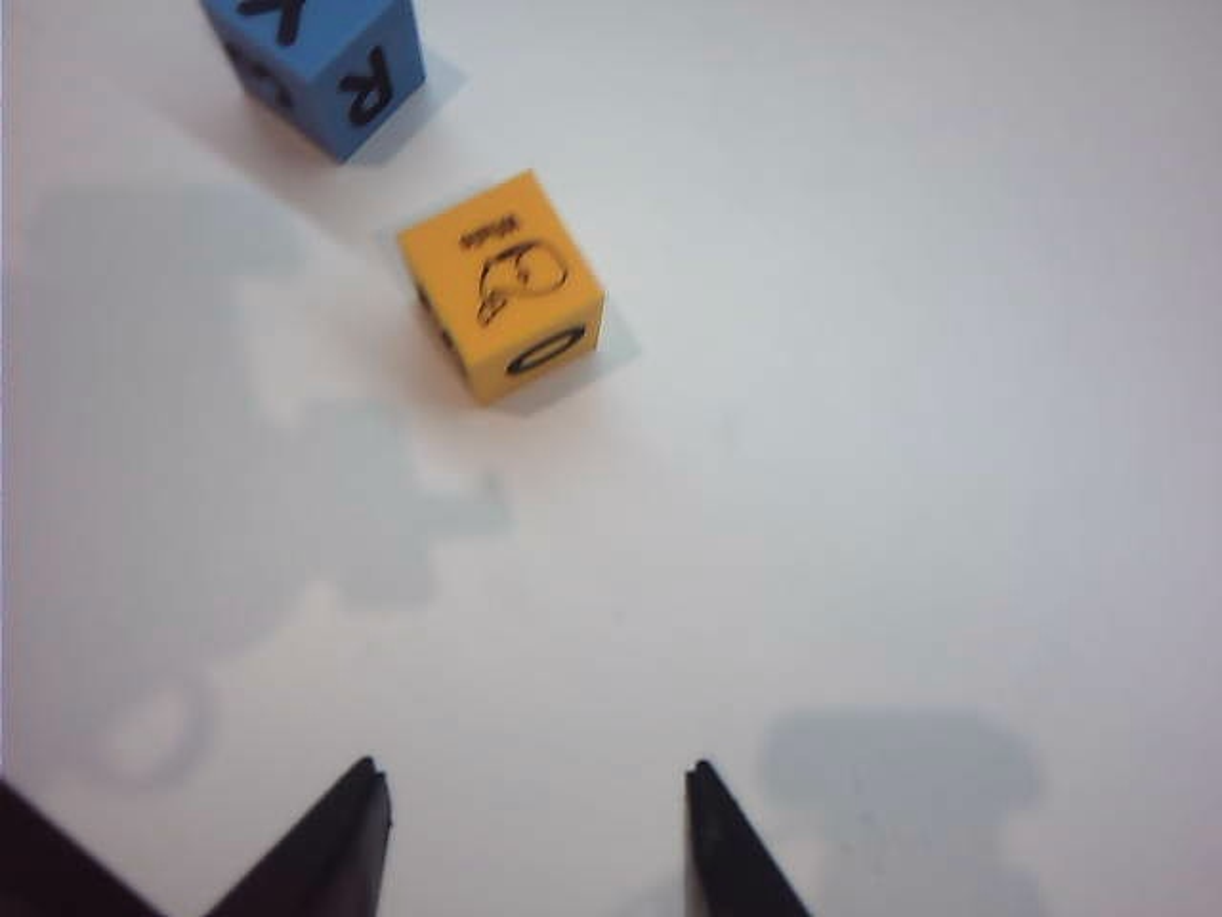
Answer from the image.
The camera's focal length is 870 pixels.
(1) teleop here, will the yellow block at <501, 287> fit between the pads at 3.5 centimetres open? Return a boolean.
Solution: false
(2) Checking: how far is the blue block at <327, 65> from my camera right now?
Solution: The depth is 28.9 centimetres.
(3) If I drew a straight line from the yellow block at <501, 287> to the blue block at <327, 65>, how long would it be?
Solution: I get 9.7 centimetres.
